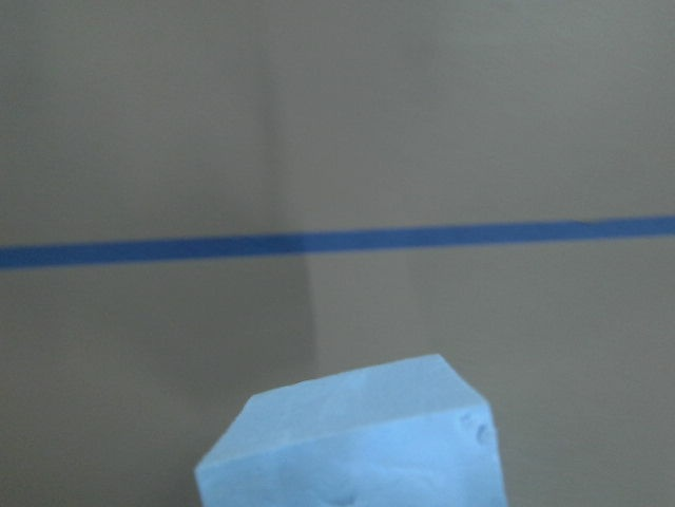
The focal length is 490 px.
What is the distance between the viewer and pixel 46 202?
0.22 m

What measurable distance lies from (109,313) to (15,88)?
0.11 meters

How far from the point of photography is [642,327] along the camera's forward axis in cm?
24.2

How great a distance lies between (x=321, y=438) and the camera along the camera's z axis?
11.7 cm

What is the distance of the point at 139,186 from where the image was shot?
0.22 metres

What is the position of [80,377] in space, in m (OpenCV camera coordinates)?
(-0.117, 0.056, 0.223)

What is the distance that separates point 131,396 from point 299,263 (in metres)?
0.10

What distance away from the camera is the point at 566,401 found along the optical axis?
0.24 m

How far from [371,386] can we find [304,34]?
0.533ft

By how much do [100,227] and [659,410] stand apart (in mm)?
284

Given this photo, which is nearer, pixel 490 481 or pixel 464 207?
pixel 490 481

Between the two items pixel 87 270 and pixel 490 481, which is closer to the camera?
pixel 490 481

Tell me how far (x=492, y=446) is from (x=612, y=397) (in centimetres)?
16.0

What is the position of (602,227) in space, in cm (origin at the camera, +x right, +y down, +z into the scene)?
(13.0, -1.4, 23.9)

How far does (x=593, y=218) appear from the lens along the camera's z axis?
0.24m

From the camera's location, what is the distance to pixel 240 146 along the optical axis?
226 millimetres

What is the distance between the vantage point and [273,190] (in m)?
0.23

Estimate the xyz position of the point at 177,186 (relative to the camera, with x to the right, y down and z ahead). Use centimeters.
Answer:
(-7.3, -3.2, 22.4)

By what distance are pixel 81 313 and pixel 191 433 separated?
0.07 metres

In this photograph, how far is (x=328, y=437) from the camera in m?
0.12
